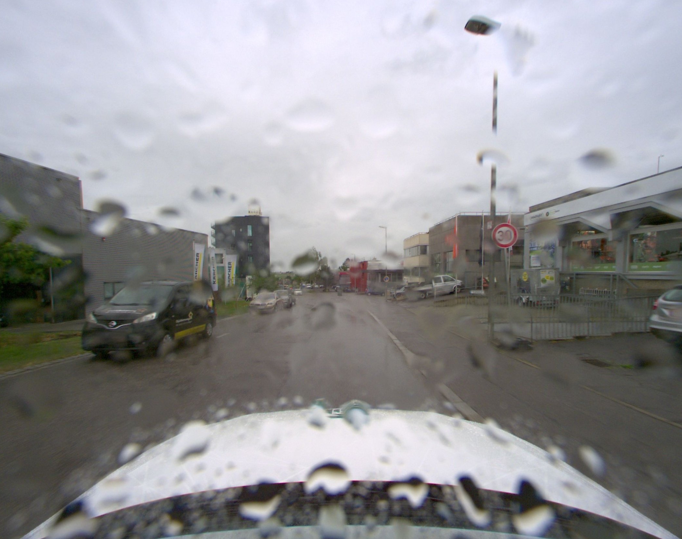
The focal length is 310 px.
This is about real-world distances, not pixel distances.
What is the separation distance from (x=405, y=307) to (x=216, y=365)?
18549 mm

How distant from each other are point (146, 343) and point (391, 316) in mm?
11634

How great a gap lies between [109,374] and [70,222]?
20.1 metres

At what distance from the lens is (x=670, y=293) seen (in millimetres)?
6607

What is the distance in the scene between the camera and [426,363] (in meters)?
6.15

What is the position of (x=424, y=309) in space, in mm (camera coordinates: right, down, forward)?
(5481, 2631, 20757)

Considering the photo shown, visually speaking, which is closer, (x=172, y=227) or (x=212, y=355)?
(x=212, y=355)

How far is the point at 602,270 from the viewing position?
1714 centimetres

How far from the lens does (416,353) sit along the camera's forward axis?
7420 millimetres

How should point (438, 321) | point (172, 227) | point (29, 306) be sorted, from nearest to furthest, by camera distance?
point (438, 321) → point (29, 306) → point (172, 227)

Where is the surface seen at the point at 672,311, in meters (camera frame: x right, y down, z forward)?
(6.67, 0.85, 6.42)

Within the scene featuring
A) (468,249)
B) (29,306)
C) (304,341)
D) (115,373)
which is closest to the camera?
(115,373)

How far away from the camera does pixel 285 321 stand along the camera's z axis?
15.2m

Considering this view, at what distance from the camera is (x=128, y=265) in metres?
25.4

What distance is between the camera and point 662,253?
17.8 meters

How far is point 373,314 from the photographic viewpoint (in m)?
17.8

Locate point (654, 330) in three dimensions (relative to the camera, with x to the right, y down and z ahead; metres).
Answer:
(6.57, 1.27, 6.66)

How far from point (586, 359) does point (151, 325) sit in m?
9.53

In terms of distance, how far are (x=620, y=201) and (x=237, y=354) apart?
744 inches

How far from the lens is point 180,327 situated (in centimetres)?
833

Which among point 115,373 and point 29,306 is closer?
point 115,373

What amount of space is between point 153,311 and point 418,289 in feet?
82.8
